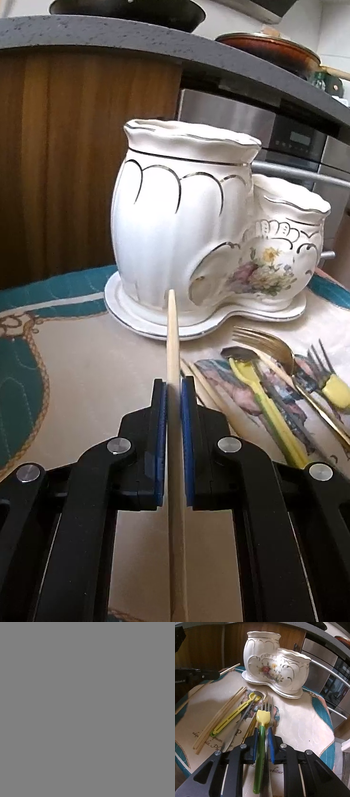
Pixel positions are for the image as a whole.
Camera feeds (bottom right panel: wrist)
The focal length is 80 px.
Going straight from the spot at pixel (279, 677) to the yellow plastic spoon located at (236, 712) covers 0.12 m.
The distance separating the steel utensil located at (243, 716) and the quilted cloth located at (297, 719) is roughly 0.12 m.
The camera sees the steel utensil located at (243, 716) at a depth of 0.16 m.
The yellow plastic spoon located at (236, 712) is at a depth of 0.16 m.
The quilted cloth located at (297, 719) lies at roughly 0.17 m from the camera.
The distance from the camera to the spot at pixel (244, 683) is 0.24 m.
